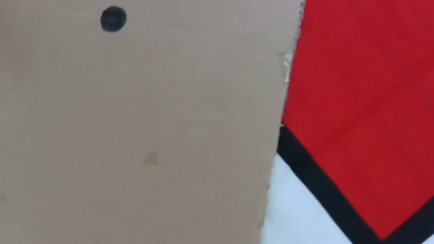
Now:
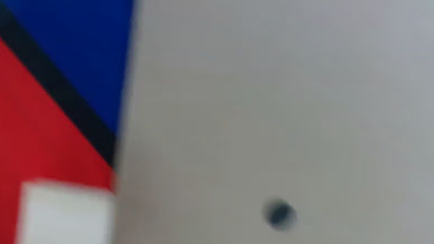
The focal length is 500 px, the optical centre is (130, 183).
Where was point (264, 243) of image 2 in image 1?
[99, 47]
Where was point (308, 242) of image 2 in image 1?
[140, 46]
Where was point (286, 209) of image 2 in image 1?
[120, 14]
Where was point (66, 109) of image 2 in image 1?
out of view
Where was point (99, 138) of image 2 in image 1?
out of view
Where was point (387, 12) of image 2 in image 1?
out of view
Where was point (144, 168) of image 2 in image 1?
out of view
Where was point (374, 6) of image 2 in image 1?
out of view
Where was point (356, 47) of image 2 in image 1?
out of view
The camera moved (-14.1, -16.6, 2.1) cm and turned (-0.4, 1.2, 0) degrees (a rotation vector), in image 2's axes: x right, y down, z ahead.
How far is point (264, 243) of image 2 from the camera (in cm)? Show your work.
Match in image 1: (99, 47)
Lens distortion: small
With the camera's turn undone = (99, 47) rotated by (0.4, -1.2, 0) degrees = (88, 43)
Parallax in y = 43 − 243 = -200 px
Pixels from centre = 43 − 183 = -140 px
Depth = (focal length × move down − pixels from centre × move ahead) ÷ parallax = (500 × (-16.6) − (-140) × 2.1) ÷ (-200) = (-8300 − (-294)) ÷ (-200) = -8006 ÷ (-200) = 40.0 cm
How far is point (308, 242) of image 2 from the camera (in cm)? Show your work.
Match in image 1: (140, 46)
Lens distortion: small
With the camera's turn undone = (140, 46) rotated by (0.4, -1.2, 0) degrees = (130, 42)
Parallax in y = 42 − 242 = -200 px
Pixels from centre = 42 − 183 = -141 px
Depth = (focal length × move down − pixels from centre × move ahead) ÷ parallax = (500 × (-16.6) − (-141) × 2.1) ÷ (-200) = (-8300 − (-296.1)) ÷ (-200) = -8003.9 ÷ (-200) = 40.0 cm
